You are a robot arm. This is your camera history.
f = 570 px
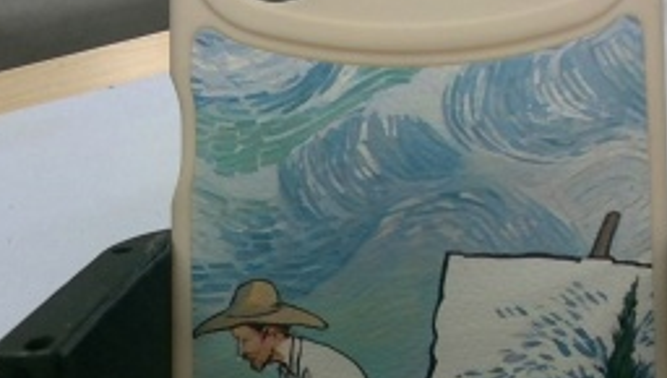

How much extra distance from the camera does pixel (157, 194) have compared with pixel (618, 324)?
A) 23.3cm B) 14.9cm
A
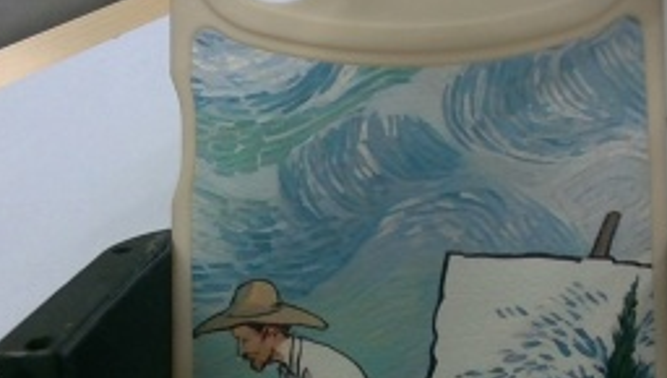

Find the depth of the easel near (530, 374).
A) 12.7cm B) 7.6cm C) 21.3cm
B
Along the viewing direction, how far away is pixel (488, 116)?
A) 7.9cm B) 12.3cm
A
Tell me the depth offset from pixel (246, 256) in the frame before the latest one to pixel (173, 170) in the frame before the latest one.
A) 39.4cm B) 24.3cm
B
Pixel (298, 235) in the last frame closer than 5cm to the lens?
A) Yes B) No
B
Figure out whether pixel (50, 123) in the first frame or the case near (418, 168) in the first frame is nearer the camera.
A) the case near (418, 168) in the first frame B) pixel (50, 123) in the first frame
A
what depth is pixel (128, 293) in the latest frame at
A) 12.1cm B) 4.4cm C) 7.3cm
C
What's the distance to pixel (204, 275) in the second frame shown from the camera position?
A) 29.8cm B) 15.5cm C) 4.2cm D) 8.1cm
D
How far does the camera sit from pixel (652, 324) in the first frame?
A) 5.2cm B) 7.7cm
B
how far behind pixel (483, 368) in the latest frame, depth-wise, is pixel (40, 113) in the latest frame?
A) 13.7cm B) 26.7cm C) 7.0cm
B
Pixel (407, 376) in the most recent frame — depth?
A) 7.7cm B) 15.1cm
A
